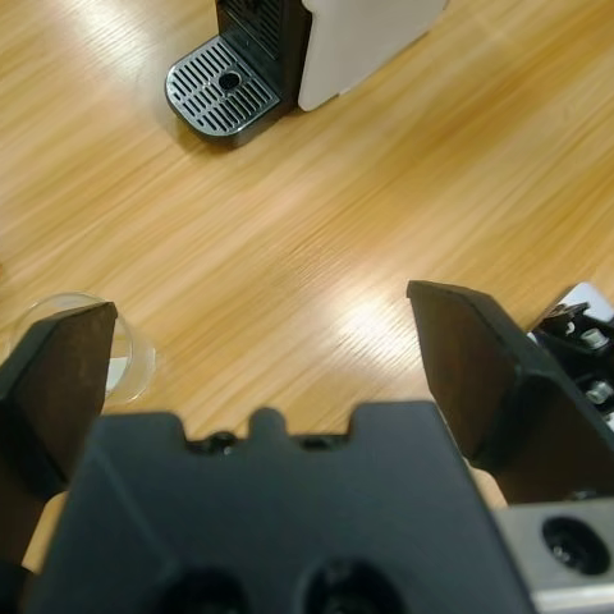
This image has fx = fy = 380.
Prompt: Measure the width of the grate at (215, 90) from the image.
Response: around 81 mm

Prompt: The grate at (215, 90) is how far from the camera?
Response: around 318 mm

